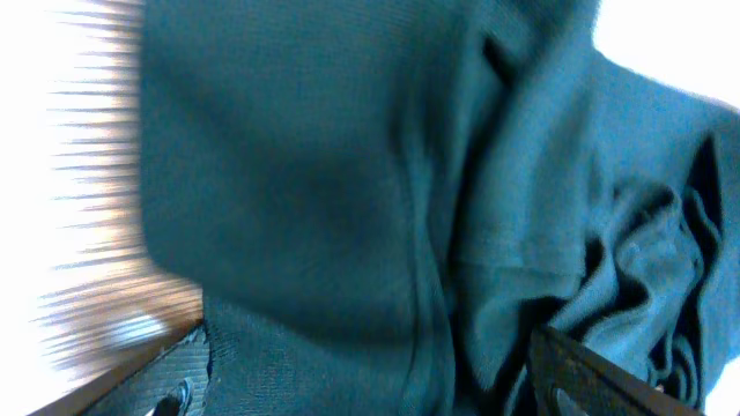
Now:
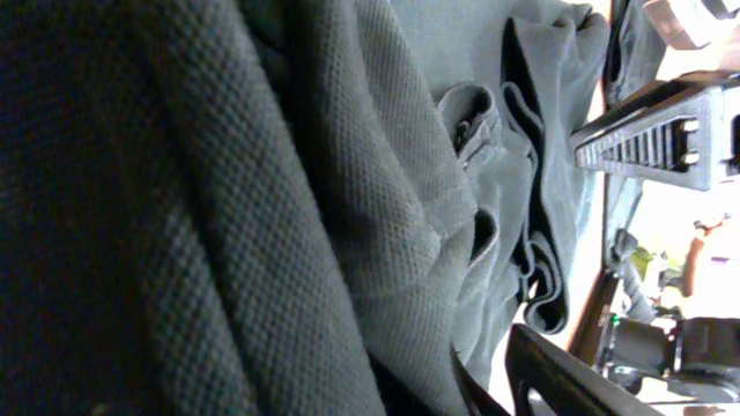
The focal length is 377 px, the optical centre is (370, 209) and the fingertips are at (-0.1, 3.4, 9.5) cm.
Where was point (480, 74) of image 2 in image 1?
[668, 175]
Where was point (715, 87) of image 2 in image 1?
out of view
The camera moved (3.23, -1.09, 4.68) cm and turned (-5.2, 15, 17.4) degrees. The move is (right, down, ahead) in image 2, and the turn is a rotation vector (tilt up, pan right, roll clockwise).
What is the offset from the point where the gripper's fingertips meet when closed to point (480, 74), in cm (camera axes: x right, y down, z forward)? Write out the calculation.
Same point in image 1: (668, 175)
Lens distortion: small, but the parallax is too slight for a reliable depth
Estimated depth ≈ 18.8 cm
Right of the camera = (x - centre x) · depth / focal length = (480 - 370) · 18.8 / 377 = 5.5 cm
Down from the camera = (y - centre y) · depth / focal length = (74 - 209) · 18.8 / 377 = -6.7 cm
Offset = (right, down, depth) - fingertips = (5.5, -6.7, 18.8) - (-0.1, 3.4, 9.5) = (5.6, -10.1, 9.3) cm
If I closed now, would that point be between the fingertips? no
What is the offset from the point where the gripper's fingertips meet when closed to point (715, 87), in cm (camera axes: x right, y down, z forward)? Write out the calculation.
Same point in image 1: out of view, so can't triangulate
Estimated depth ≈ 21.2 cm
Right of the camera ≈ 19.7 cm
Down from the camera ≈ -7.0 cm
Offset = (right, down, depth) - fingertips = (19.7, -7.0, 21.2) - (-0.1, 3.4, 9.5) = (19.8, -10.4, 11.7) cm
If I closed now, would that point be between the fingertips? no
